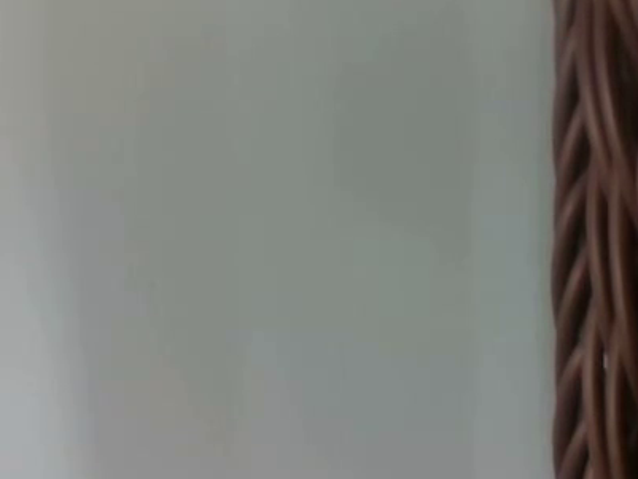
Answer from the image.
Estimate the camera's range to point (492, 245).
Approximately 267 mm.
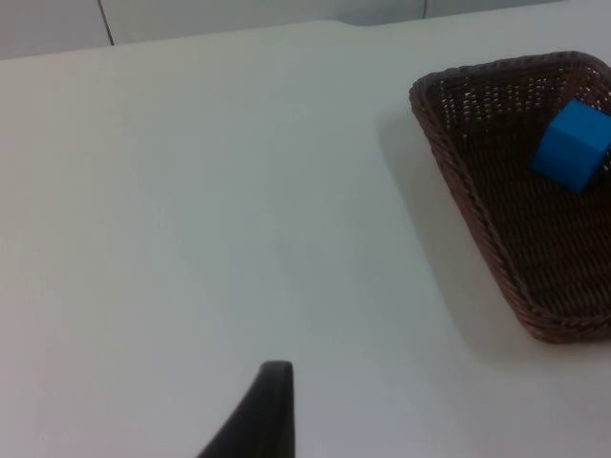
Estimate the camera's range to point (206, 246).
Approximately 507 mm.
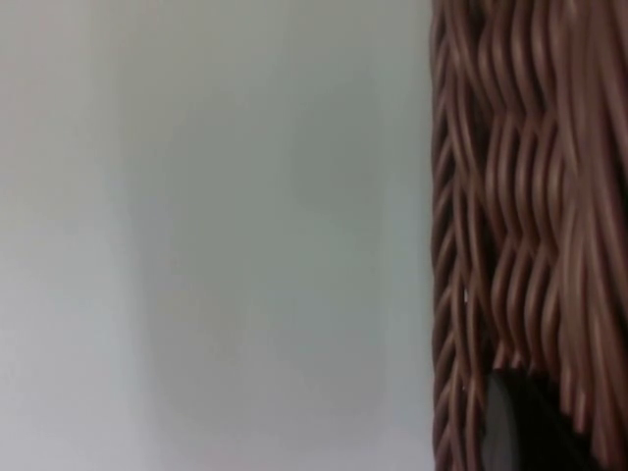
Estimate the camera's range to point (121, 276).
Approximately 236 mm.
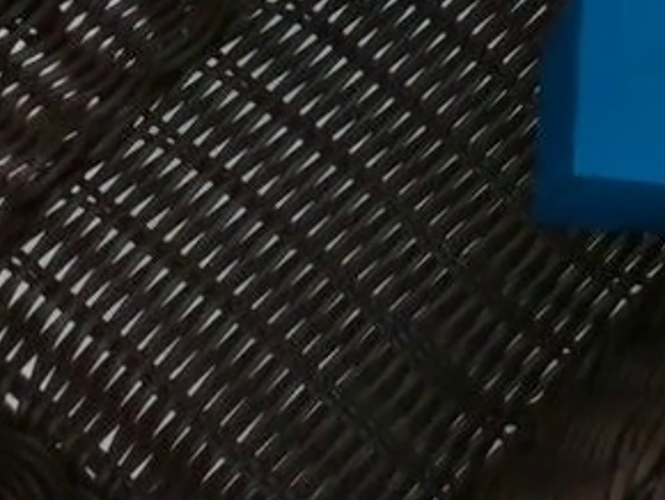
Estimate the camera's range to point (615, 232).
Approximately 426 mm.
